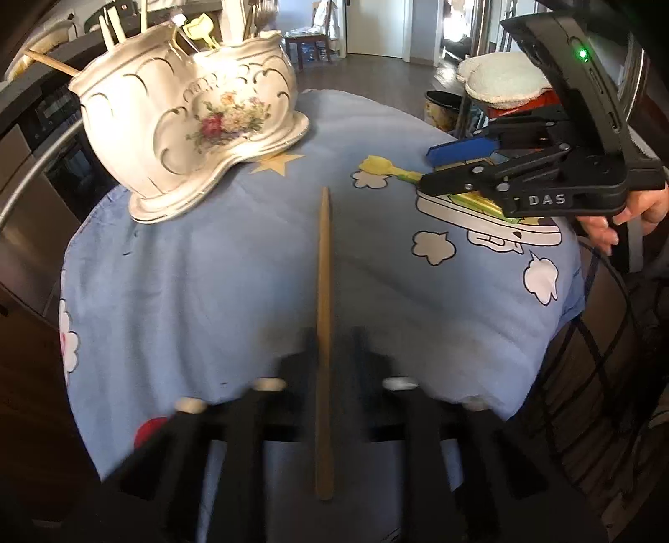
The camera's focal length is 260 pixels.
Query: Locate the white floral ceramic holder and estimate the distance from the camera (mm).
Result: 188,121, 127 mm
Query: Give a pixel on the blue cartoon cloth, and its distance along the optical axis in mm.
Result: 209,272, 153 mm
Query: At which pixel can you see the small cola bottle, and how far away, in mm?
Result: I can't spot any small cola bottle.
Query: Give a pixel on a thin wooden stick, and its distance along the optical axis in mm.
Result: 324,272, 146 mm
